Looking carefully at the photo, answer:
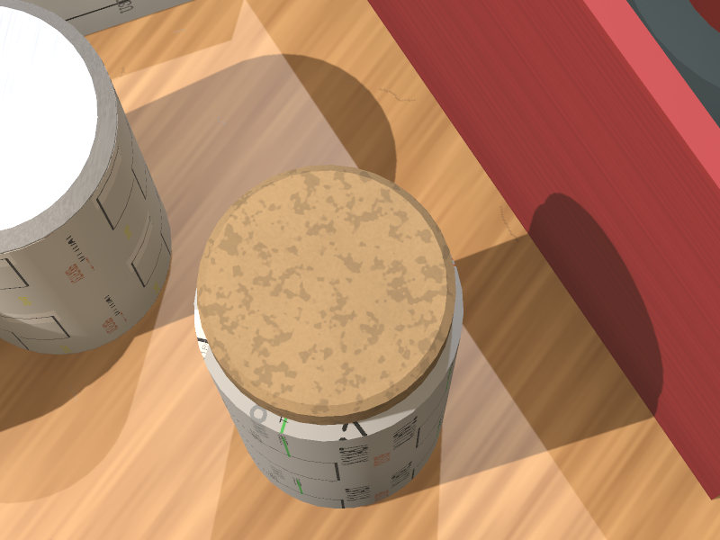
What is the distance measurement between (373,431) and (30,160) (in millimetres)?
106

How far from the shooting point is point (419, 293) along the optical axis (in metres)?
0.372

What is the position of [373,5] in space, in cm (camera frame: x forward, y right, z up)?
(55.0, 0.4, 8.4)

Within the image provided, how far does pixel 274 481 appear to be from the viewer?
497mm

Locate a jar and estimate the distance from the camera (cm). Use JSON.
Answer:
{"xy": [331, 331], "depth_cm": 37.0}

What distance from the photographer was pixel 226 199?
0.536m

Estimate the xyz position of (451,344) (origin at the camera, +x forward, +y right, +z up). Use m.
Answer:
(0.388, 0.020, -0.017)

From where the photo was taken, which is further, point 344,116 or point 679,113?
point 344,116

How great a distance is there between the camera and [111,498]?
51.4 cm

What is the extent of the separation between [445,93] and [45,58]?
0.490 ft

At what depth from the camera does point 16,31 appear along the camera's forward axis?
0.420m

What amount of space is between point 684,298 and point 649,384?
0.083m

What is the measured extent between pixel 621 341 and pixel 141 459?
0.146m

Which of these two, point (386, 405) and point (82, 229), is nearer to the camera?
point (386, 405)

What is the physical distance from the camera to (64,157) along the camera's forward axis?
0.412 metres

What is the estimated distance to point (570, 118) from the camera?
425 millimetres

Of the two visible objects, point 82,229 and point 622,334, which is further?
point 622,334

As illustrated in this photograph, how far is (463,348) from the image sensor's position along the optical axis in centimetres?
52.4
